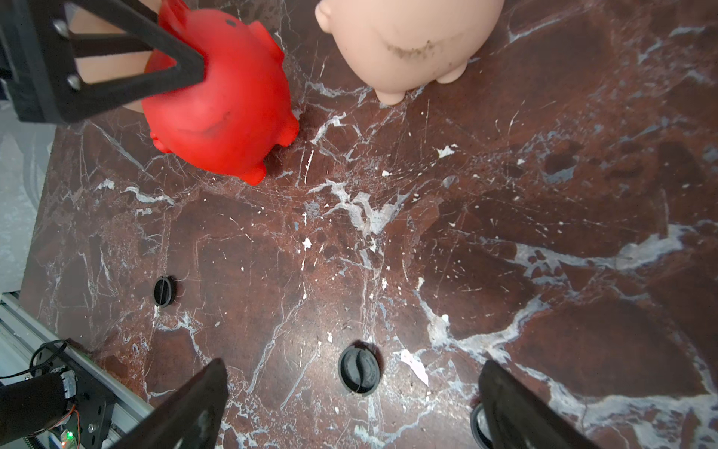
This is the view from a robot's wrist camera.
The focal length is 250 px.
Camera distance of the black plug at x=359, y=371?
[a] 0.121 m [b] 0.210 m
b
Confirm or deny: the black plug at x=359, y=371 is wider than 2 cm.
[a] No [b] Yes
b
